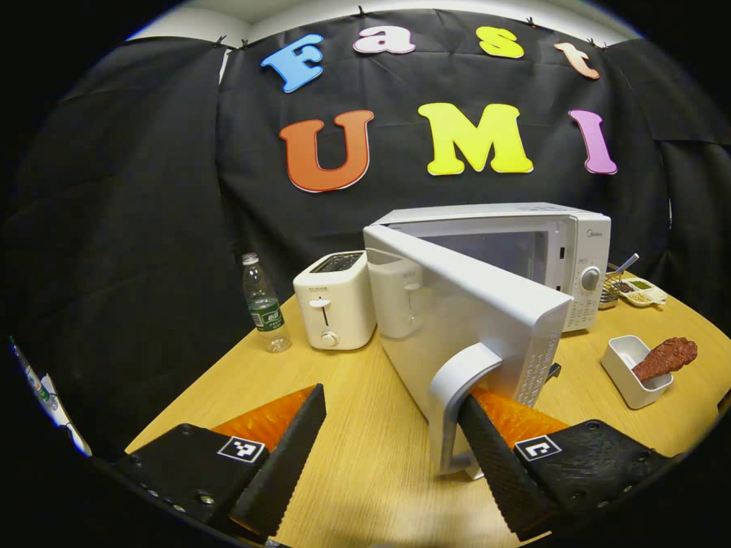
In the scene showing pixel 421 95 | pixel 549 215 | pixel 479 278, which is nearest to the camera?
pixel 479 278

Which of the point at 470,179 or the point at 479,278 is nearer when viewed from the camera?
the point at 479,278

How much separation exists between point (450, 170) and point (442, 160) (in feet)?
0.148

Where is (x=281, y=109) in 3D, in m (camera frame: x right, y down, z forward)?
(-0.326, -0.666, 0.735)

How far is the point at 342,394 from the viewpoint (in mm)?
365

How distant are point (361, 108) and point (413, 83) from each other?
21.6 cm

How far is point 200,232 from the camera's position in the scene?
75.4 centimetres

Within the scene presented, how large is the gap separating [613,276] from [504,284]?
57.2cm

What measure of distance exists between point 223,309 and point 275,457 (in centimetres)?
91.0

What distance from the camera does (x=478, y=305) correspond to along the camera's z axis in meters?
0.129

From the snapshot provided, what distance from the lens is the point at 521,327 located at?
0.098 metres

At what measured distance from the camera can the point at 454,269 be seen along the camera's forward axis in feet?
0.519

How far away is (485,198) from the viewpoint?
739mm

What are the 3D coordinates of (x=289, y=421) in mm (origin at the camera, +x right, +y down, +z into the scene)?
(-37, 77, 100)

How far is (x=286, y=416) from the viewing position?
0.105 metres

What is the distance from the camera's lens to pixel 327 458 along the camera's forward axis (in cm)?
24.1

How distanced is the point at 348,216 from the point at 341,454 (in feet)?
2.381

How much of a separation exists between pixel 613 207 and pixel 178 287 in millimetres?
1560

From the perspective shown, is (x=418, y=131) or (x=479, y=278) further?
(x=418, y=131)

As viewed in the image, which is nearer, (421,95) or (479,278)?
(479,278)

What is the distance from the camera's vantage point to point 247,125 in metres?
0.748

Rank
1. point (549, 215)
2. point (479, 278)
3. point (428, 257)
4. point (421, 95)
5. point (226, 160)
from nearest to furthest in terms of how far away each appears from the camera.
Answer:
point (479, 278), point (428, 257), point (549, 215), point (421, 95), point (226, 160)

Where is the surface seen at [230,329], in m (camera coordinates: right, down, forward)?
(-0.506, 0.230, 0.862)
